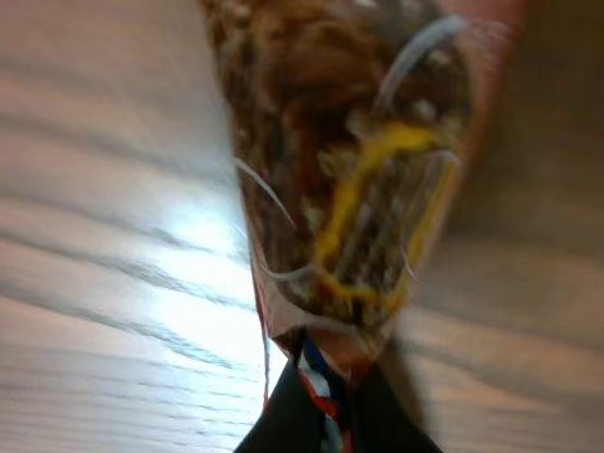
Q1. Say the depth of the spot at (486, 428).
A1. Depth: 0.122 metres.

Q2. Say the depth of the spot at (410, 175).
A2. Depth: 0.076 metres.

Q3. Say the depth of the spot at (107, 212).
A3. Depth: 0.101 metres.

